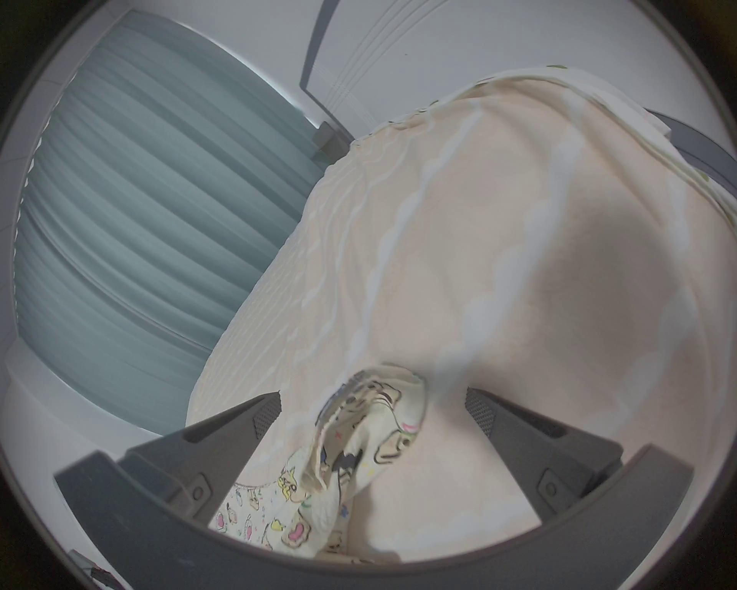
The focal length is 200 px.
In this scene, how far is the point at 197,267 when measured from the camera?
1028 millimetres

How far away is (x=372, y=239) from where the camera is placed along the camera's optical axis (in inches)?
5.82

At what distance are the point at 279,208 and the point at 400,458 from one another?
1352 millimetres

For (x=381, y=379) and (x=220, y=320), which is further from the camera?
(x=220, y=320)

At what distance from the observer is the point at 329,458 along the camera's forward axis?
0.379 ft

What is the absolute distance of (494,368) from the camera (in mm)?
74

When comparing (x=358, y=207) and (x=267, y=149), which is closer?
(x=358, y=207)

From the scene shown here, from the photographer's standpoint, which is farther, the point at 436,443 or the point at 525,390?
the point at 436,443

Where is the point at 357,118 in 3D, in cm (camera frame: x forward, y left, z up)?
(60.3, 4.0, 67.3)

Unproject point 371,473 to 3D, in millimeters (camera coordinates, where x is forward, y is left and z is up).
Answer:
(111, -2, -125)

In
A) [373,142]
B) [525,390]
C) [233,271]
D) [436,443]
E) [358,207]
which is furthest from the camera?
[233,271]

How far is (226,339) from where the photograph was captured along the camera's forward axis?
0.833 meters

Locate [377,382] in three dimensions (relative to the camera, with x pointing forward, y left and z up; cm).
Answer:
(11.8, -0.6, -5.4)

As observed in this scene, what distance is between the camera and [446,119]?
0.125m

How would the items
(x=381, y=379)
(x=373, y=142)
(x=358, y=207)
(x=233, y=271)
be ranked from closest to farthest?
(x=381, y=379) < (x=358, y=207) < (x=373, y=142) < (x=233, y=271)

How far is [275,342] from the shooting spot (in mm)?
385

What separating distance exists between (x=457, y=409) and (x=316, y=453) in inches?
3.95

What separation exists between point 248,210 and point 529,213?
135.8cm

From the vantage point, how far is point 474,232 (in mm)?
88

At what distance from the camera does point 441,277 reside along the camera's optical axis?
98 mm

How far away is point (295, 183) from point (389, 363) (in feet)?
4.368

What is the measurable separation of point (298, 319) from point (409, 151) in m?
0.291

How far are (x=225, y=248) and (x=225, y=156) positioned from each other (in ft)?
1.843
